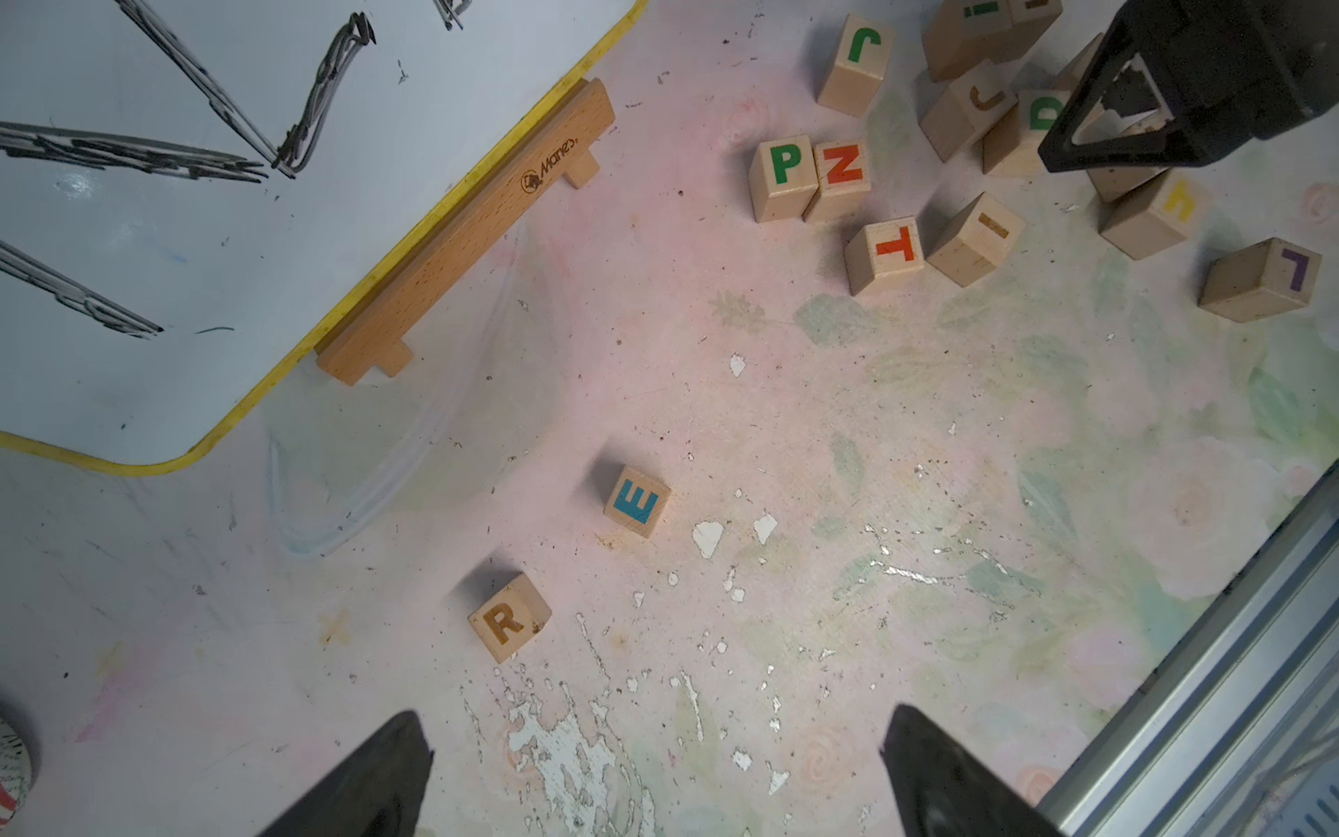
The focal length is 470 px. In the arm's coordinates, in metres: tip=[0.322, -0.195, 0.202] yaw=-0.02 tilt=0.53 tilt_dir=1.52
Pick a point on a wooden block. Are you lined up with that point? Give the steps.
Wooden block: pixel (509, 620)
Going straight down, the gripper lands at: (650, 556)
Error right in the image ≈ -0.075 m
Error up in the image ≈ -0.027 m
Image right, in the arm's axes = (cos(yaw), sin(yaw)) = (cos(-0.02), sin(-0.02)) = (1.000, -0.020)
Image up, in the arm's axes = (-sin(yaw), cos(yaw)) = (0.020, 1.000)
Move = error right * image right + error up * image up = -0.075 * (1.000, -0.020) + (-0.027) * (0.020, 1.000) = (-0.076, -0.025) m
Target = tip + move = (0.322, -0.195) + (-0.076, -0.025) = (0.246, -0.220) m
Length of the move = sqrt((-0.076)^2 + (-0.025)^2) = 0.080 m
Lined up (within 0.02 m)? 0.080 >= 0.02, so no
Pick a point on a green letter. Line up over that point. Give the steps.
Green letter: pixel (867, 33)
Going straight down, the gripper lands at: (650, 556)
Error right in the image ≈ 0.122 m
Error up in the image ≈ 0.273 m
Image right, in the arm's axes = (cos(yaw), sin(yaw)) = (cos(-0.02), sin(-0.02)) = (1.000, -0.020)
Image up, in the arm's axes = (-sin(yaw), cos(yaw)) = (0.020, 1.000)
Move = error right * image right + error up * image up = 0.122 * (1.000, -0.020) + 0.273 * (0.020, 1.000) = (0.127, 0.271) m
Target = tip + move = (0.322, -0.195) + (0.127, 0.271) = (0.449, 0.076) m
Length of the move = sqrt(0.127^2 + 0.271^2) = 0.299 m
Lined up before moving (within 0.02 m)? 0.299 >= 0.02, so no
